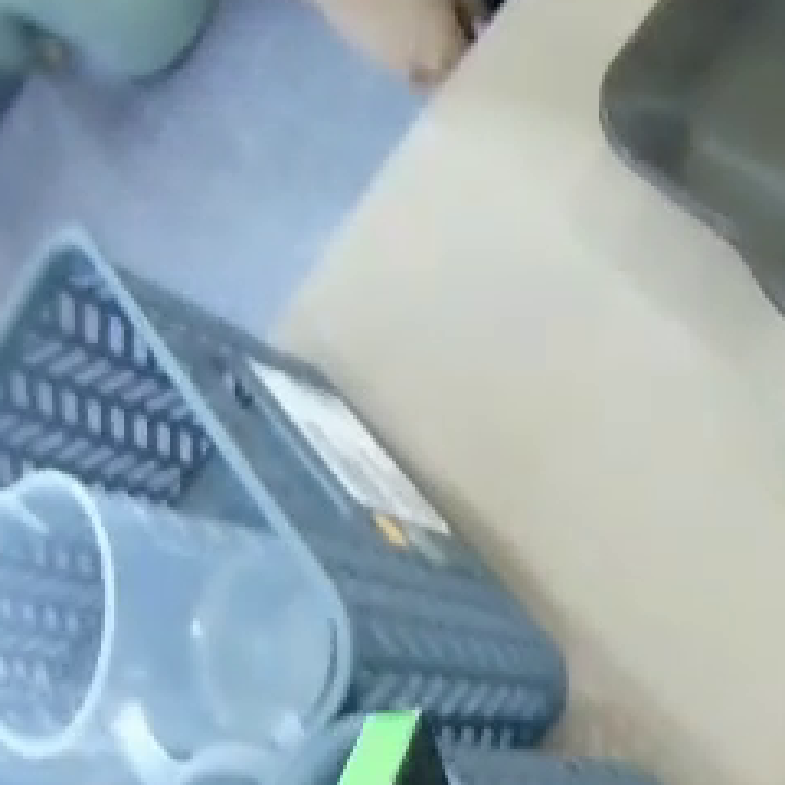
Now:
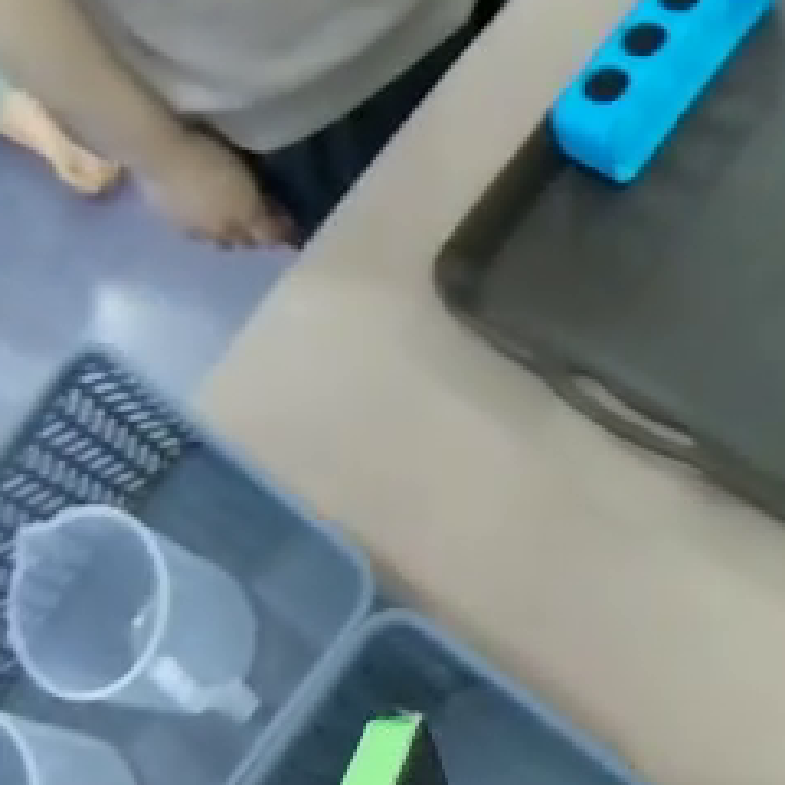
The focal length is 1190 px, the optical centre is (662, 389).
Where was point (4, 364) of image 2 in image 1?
[320, 219]
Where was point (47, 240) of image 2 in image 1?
[373, 85]
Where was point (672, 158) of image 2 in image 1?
out of view
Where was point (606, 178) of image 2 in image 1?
out of view
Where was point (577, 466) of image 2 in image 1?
out of view
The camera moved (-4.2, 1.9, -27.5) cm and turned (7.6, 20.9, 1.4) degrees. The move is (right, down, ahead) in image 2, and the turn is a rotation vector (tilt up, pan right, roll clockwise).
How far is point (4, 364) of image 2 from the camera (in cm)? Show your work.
Match in image 1: (320, 219)
Lens distortion: too large to triangulate
Depth by eye ≈ 182.8 cm
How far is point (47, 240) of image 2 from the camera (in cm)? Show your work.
Match in image 1: (373, 85)
Lens distortion: too large to triangulate
Depth by eye ≈ 190.7 cm
